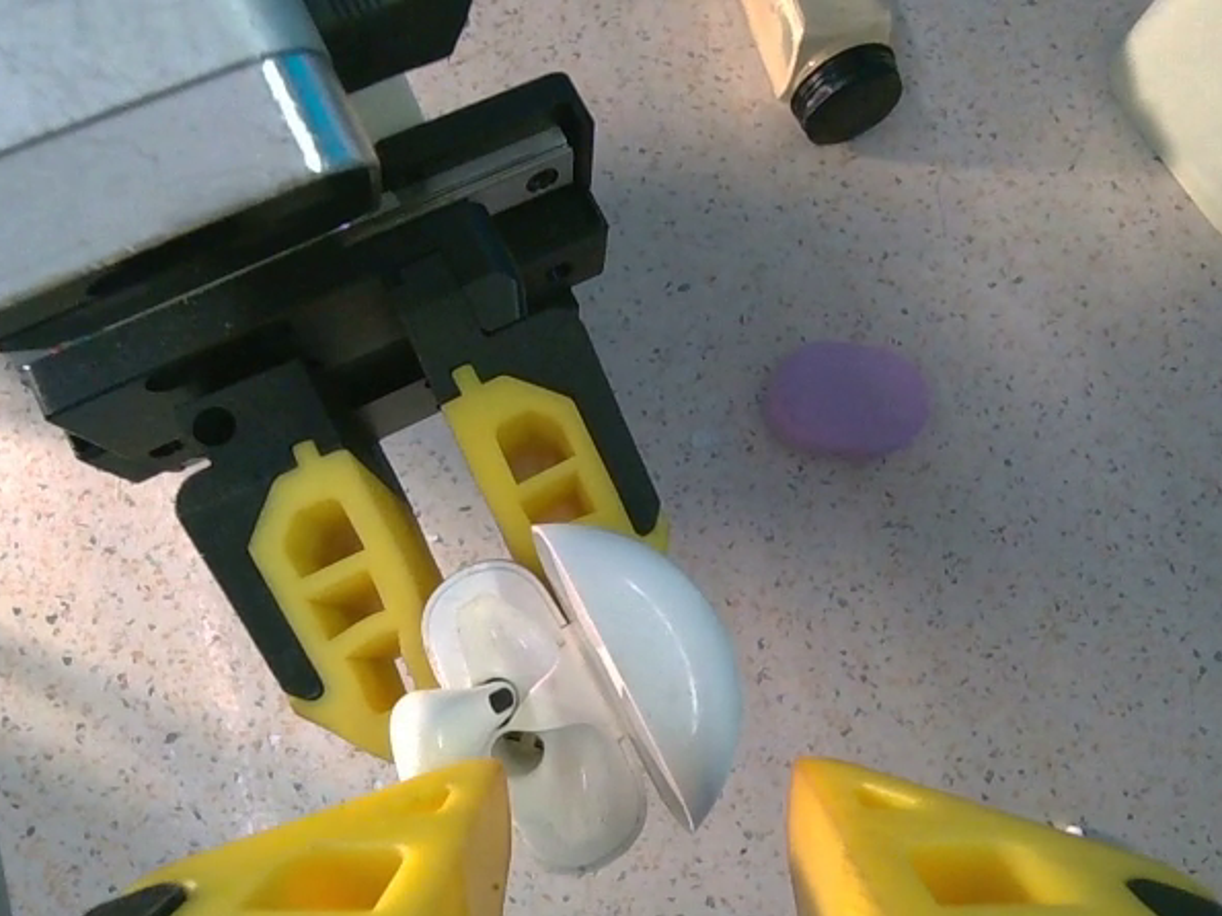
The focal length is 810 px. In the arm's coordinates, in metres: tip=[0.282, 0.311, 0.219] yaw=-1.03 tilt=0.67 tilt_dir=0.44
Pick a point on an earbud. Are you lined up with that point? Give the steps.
Earbud: at (440, 728)
Spot straight below the gripper: (640, 783)
Error right in the image ≈ -0.027 m
Error up in the image ≈ 0.007 m
Image right, in the arm's axes = (cos(yaw), sin(yaw)) = (cos(-1.03), sin(-1.03)) = (0.515, -0.857)
Image up, in the arm's axes = (-sin(yaw), cos(yaw)) = (0.857, 0.515)
Move = error right × image right + error up × image up = -0.027 × (0.515, -0.857) + 0.007 × (0.857, 0.515) = (-0.008, 0.027) m
Target = tip + move = (0.282, 0.311) + (-0.008, 0.027) = (0.274, 0.338) m
Distance to move = √((-0.008)² + 0.027²) = 0.028 m
Lined up (within 0.02 m)? 0.028 ≥ 0.02, so no
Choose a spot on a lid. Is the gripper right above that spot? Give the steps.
Lid: at (851, 91)
Spot straight below the gripper: (640, 783)
Error right in the image ≈ 0.096 m
Error up in the image ≈ 0.233 m
Image right, in the arm's axes = (cos(yaw), sin(yaw)) = (cos(-1.03), sin(-1.03)) = (0.515, -0.857)
Image up, in the arm's axes = (-sin(yaw), cos(yaw)) = (0.857, 0.515)
Move = error right × image right + error up × image up = 0.096 × (0.515, -0.857) + 0.233 × (0.857, 0.515) = (0.249, 0.038) m
Target = tip + move = (0.282, 0.311) + (0.249, 0.038) = (0.531, 0.349) m
Distance to move = √(0.249² + 0.038²) = 0.252 m
Lined up (within 0.02 m)? 0.252 ≥ 0.02, so no
